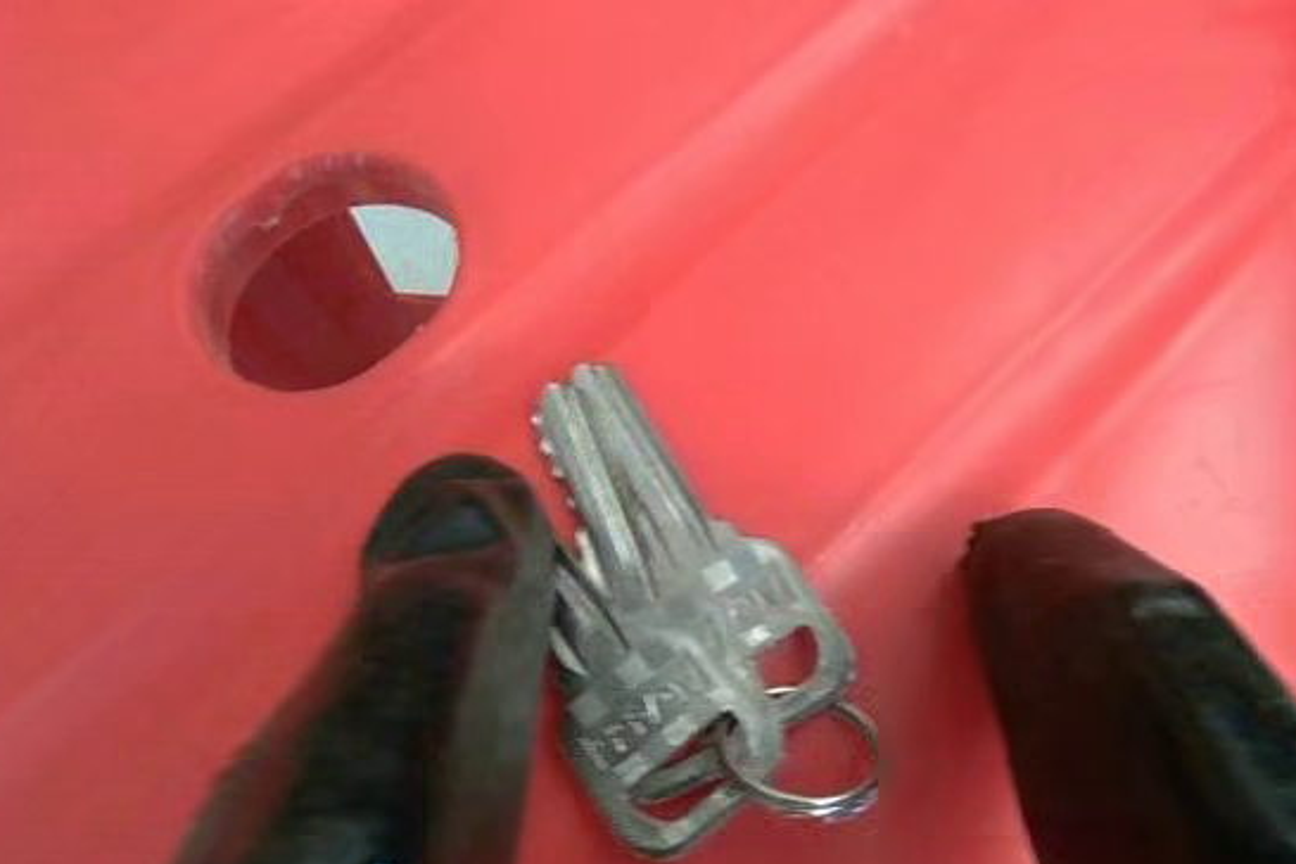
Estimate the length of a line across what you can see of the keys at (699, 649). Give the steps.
Actual span ≈ 4.5 cm
Endpoints: (640, 402), (738, 809)
Span in pixels = √((738 - 640)² + (809 - 402)²) = 419 px
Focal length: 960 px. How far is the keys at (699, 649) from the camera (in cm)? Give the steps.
Distance = focal length · actual span / span in pixels = 960 · 4.5 / 419 = 10.3 cm
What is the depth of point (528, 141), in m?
0.115
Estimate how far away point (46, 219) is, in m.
0.111
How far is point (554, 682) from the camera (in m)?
0.096
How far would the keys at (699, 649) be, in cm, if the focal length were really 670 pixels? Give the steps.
Distance = focal length · actual span / span in pixels = 670 · 4.5 / 419 = 7.2 cm
